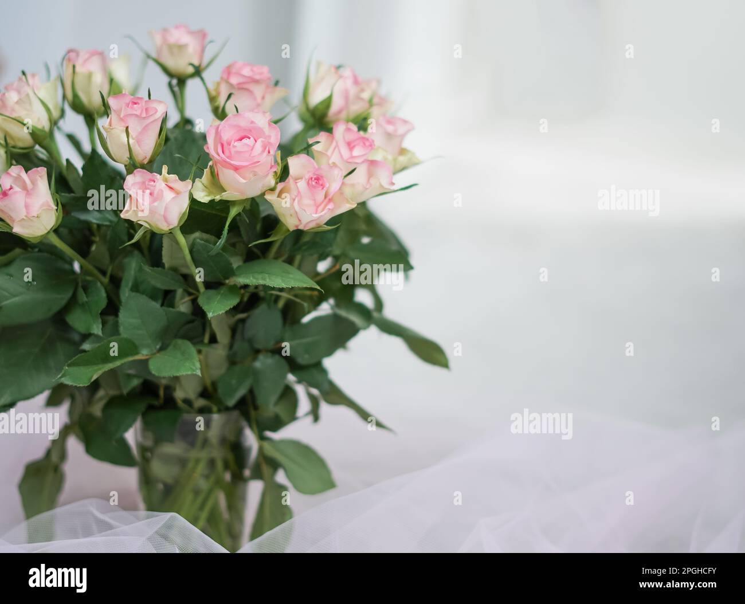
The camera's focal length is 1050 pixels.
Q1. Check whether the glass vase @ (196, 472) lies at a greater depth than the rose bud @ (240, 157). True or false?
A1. true

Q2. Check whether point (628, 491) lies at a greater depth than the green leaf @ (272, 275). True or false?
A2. true

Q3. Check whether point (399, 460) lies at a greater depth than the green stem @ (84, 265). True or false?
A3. true

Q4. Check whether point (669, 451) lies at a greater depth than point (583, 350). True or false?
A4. false

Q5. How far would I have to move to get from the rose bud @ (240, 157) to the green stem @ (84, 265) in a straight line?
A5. 15.3 cm

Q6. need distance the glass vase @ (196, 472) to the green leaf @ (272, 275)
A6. 17.8 cm

